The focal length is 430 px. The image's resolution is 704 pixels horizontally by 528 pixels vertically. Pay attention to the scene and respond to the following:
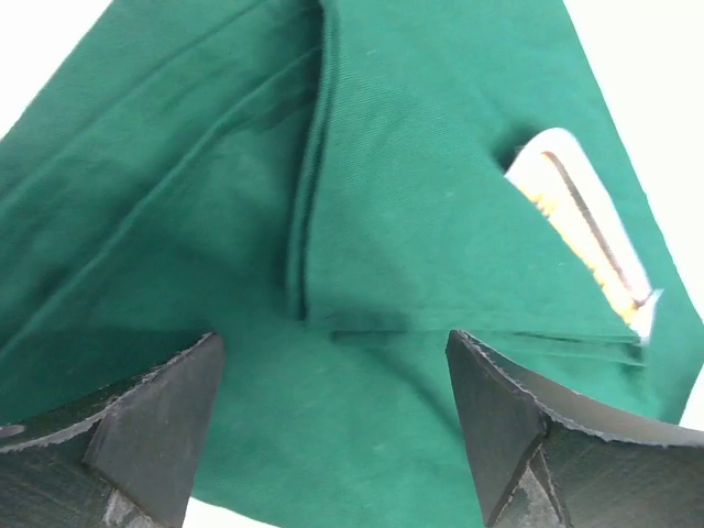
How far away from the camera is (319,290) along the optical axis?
16.1cm

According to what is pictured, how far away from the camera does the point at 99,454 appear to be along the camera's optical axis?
75 millimetres

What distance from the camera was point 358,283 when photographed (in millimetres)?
168

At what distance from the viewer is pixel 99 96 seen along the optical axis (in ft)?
0.399

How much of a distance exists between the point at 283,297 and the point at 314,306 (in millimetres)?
12

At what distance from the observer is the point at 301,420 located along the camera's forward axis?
0.176 m

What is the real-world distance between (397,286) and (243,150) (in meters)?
0.079

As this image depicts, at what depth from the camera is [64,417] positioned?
7.9 centimetres

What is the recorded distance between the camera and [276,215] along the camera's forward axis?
156mm

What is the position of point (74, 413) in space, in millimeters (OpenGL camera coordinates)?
(-55, -28, -81)

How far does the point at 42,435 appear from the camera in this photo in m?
0.068

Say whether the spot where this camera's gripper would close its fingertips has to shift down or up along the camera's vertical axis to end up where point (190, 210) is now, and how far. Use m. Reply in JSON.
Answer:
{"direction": "up", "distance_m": 0.043}

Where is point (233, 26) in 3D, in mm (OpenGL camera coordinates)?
(-41, 79, -140)

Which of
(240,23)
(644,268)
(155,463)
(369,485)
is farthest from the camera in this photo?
(644,268)

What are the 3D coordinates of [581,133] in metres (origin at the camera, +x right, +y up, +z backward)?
(0.140, 0.085, -0.269)

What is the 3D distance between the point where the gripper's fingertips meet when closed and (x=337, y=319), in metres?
0.020

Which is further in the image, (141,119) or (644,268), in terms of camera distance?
(644,268)

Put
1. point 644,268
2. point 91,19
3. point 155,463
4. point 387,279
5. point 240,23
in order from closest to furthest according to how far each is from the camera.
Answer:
point 155,463 < point 91,19 < point 240,23 < point 387,279 < point 644,268

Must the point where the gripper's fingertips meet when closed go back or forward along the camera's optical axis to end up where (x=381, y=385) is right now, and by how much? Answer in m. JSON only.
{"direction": "forward", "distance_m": 0.044}

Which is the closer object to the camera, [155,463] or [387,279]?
[155,463]

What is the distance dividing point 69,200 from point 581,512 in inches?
5.57

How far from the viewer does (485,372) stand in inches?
4.18

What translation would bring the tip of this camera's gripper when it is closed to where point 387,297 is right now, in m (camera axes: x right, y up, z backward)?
(0.020, 0.012, -0.026)

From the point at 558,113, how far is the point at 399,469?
0.715 ft

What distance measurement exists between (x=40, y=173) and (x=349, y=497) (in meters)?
0.176

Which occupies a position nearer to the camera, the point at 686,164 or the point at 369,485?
the point at 369,485

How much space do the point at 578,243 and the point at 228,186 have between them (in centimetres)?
23.5
